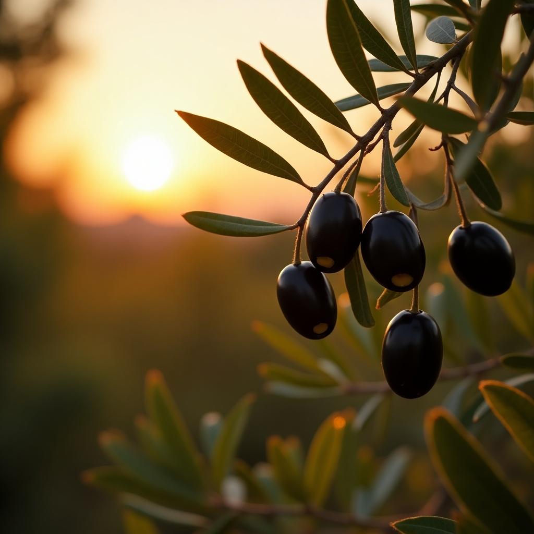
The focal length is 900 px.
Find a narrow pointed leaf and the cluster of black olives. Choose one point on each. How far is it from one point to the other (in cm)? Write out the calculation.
Narrow pointed leaf: at (240, 146), depth: about 24.7 cm
Cluster of black olives: at (394, 275), depth: about 22.7 cm
Difference in the image plane: about 5.3 cm
Depth difference = 24.7 - 22.7 = 2.0 cm
Total distance = sqrt(difference in the image plane^2 + depth difference^2) = sqrt(5.3^2 + 2.0^2) = 5.7 cm
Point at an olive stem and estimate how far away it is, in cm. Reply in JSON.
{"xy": [385, 119], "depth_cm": 22.5}
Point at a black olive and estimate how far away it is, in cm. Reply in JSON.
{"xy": [412, 353], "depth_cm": 23.7}
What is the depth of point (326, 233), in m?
0.227
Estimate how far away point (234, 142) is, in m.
0.246
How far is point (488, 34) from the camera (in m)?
0.196
